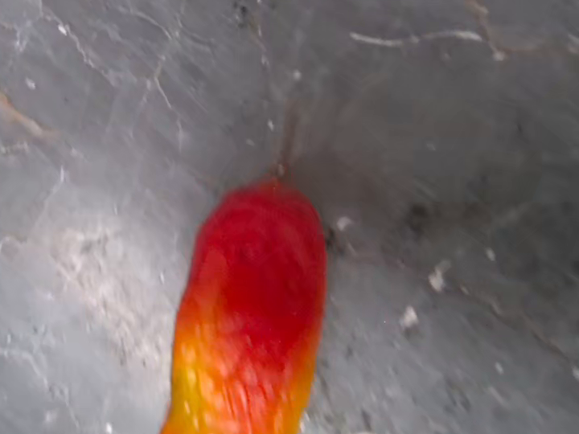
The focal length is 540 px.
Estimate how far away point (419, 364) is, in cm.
15.0
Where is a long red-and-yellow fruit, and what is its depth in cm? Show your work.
Position in the image: (252, 308)
Endpoints: (174, 345), (313, 373)
Span in the image = sqrt((313 - 174)^2 + (373 - 345)^2) = 142 px
Physical span ≈ 3.3 cm
Distance = focal length * physical span / span in the image = 540 * 3.3 / 142 = 12.5 cm
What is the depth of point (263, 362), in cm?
12.2
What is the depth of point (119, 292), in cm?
16.8
